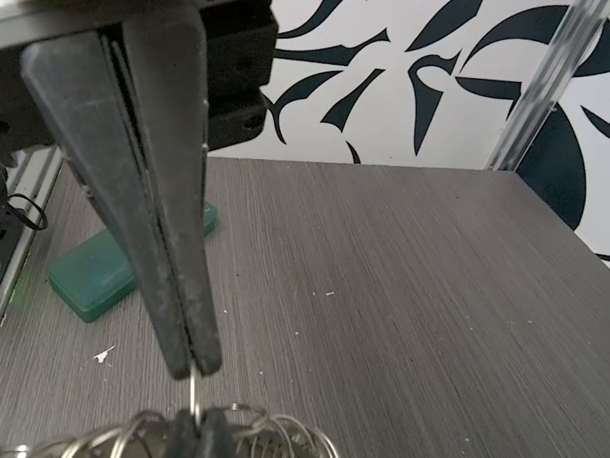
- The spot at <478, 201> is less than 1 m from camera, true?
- Yep.
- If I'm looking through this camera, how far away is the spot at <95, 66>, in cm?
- Around 9.3 cm.
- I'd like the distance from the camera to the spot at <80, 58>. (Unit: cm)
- Around 9.2 cm.
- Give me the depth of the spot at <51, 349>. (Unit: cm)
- It's roughly 36.0 cm from the lens.
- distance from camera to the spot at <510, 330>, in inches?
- Depth: 20.9 in.
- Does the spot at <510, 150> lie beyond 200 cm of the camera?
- Nope.
